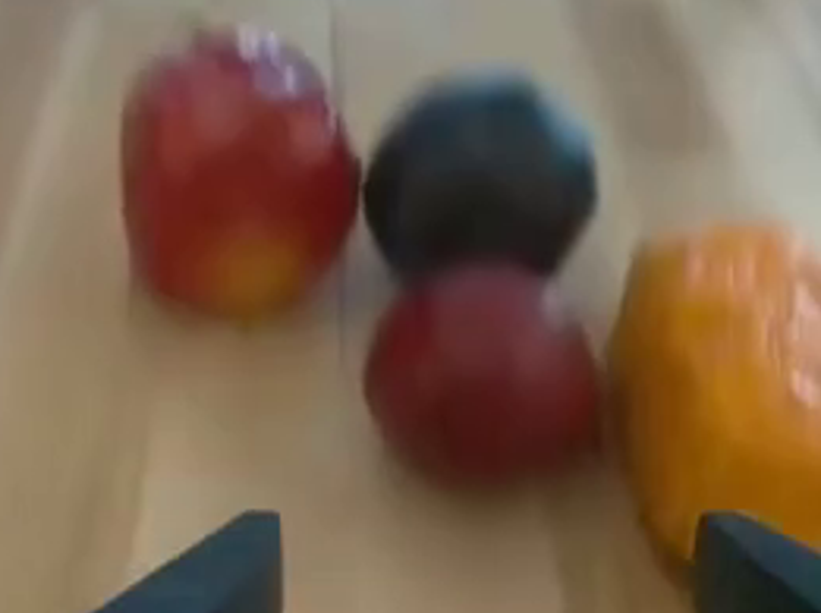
> What does the shiny red fruit at pixel x=479, y=366 measure across (inches)?
Best guess: 1.9 in.
> Say which is more distant from the camera: the shiny red fruit at pixel x=479, y=366 or the dark purple fruit at pixel x=479, y=180.
The dark purple fruit.
